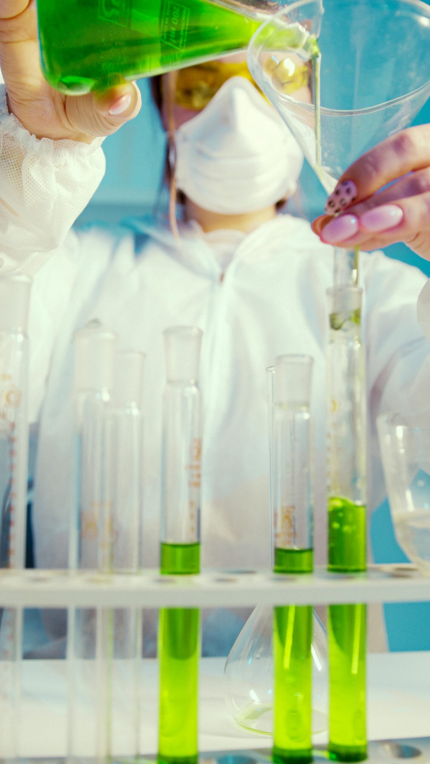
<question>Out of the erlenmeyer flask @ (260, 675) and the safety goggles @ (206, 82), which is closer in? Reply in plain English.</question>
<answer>The erlenmeyer flask is closer.</answer>
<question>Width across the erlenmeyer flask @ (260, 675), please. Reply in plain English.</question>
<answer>Around 0.065 m across.</answer>
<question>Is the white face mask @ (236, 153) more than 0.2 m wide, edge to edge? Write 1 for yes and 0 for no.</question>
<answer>0</answer>
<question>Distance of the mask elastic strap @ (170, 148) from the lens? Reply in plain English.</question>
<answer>It's roughly 1.067 m from the lens.</answer>
